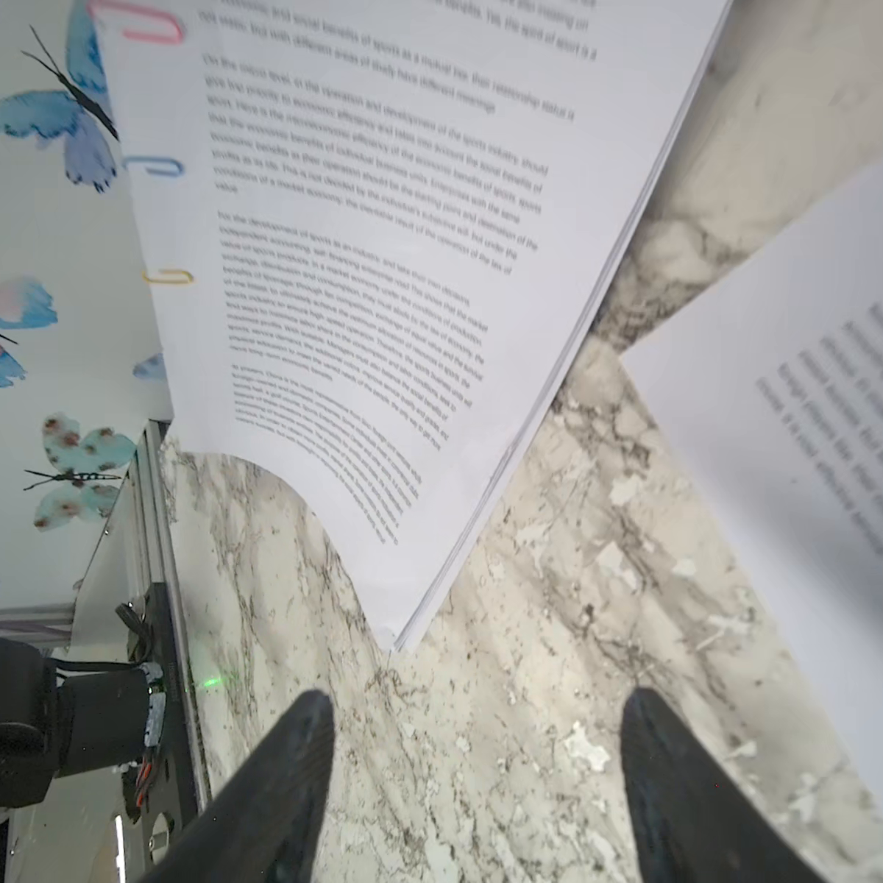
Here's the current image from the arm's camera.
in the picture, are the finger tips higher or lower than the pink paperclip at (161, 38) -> lower
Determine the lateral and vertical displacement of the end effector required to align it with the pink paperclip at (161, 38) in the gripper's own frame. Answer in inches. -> 4.6 in left / 5.2 in up
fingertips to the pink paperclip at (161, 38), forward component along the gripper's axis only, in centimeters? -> 16.9 cm
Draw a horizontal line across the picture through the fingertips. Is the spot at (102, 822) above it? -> no
